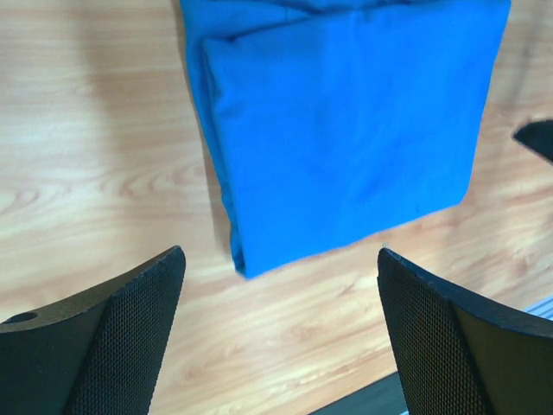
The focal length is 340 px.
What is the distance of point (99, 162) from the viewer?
0.734 ft

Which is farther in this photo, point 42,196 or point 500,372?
point 42,196

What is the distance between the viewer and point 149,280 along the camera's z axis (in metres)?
0.108

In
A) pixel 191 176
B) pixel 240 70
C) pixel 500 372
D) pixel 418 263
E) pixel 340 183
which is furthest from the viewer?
pixel 418 263

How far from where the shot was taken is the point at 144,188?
0.243 metres

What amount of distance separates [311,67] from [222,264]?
6.98 inches

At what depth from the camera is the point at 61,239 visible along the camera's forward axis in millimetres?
234

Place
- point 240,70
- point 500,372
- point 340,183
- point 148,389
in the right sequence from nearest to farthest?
point 500,372
point 148,389
point 240,70
point 340,183

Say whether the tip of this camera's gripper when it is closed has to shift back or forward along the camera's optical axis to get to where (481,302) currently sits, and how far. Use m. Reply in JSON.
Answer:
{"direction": "back", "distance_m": 0.063}

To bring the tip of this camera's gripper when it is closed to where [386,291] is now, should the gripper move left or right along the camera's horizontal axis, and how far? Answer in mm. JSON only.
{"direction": "right", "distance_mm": 42}

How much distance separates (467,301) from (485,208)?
404 mm

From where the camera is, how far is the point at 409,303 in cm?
10.9

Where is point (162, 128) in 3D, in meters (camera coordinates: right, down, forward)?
(-0.083, -0.056, 0.231)

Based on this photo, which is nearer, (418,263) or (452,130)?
(452,130)

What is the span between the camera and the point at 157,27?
8.05 inches

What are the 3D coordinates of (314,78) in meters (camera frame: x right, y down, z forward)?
(0.022, -0.091, 0.233)

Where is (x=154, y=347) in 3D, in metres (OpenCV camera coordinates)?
(-0.043, 0.046, 0.112)

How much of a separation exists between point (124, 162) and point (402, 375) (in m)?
0.209

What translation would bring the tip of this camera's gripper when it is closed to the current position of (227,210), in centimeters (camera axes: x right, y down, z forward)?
(-4.2, -2.0, 11.5)

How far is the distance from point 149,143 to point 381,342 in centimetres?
39.8

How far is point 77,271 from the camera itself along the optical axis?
0.248 meters

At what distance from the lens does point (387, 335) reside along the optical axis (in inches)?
18.18

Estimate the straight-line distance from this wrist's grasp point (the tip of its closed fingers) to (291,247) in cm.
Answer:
13.0

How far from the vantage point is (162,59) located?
8.38 inches

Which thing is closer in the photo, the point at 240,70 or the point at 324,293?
the point at 240,70

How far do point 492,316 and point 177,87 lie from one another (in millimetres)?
217

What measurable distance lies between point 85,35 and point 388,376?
55.2 centimetres
